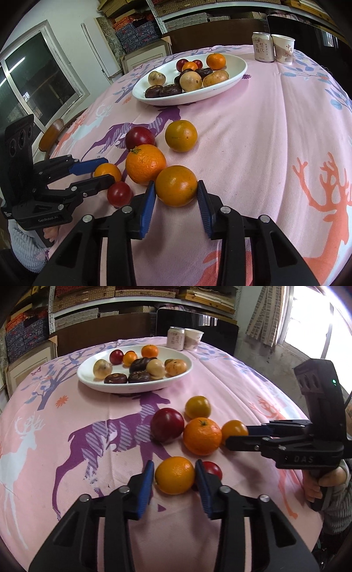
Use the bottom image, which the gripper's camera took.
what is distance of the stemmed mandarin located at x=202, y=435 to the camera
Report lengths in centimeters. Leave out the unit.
13.7
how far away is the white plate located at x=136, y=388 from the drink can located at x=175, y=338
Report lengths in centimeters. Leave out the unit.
33.8
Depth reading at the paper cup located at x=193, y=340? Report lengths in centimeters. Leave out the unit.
41.2
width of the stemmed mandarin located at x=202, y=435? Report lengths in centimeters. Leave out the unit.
4.3
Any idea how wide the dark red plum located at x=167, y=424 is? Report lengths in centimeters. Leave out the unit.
3.9
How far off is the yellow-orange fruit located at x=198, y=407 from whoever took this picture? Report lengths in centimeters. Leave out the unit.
17.6
